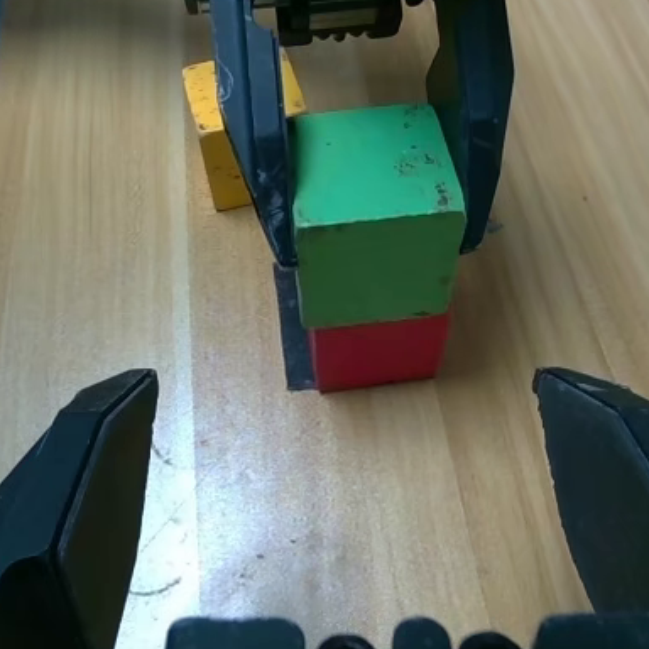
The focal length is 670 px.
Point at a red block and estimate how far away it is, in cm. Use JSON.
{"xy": [355, 357], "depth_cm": 20.1}
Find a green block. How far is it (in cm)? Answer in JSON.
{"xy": [377, 205], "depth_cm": 15.1}
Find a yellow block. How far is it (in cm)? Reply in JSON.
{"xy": [201, 87], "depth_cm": 23.8}
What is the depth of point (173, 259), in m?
0.248
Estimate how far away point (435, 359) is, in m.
0.207
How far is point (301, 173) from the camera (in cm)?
15.9
